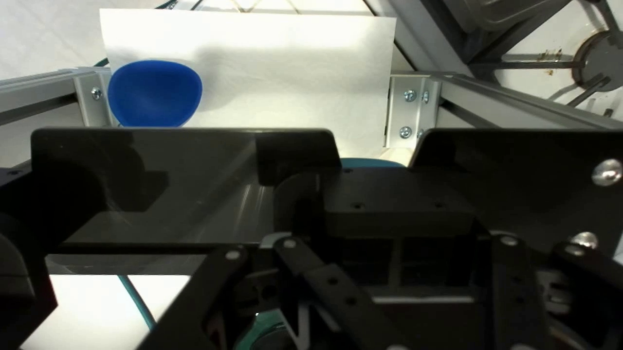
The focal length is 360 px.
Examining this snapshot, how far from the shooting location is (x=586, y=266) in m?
0.111

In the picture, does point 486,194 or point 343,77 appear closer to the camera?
point 486,194

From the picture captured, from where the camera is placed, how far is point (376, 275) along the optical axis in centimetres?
14.2

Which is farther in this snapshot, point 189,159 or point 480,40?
point 480,40

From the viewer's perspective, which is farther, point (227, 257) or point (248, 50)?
point (248, 50)

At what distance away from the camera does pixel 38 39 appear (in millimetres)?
1315

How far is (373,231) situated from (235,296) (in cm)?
5.4

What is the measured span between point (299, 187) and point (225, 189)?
0.038 m

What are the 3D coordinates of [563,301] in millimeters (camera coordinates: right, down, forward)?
(81, 40, 116)

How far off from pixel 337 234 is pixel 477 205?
8.4cm

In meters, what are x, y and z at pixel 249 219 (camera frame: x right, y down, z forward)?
(-0.032, 0.021, 0.178)

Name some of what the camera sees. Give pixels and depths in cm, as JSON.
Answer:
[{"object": "slotted black plate", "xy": [209, 195], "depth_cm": 17.3}]

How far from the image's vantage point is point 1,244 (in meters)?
0.124

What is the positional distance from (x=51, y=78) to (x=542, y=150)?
374mm

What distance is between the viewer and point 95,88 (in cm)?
35.6

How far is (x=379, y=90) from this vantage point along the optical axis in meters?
0.376

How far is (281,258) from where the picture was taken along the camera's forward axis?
0.113 m

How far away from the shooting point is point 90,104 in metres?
0.354
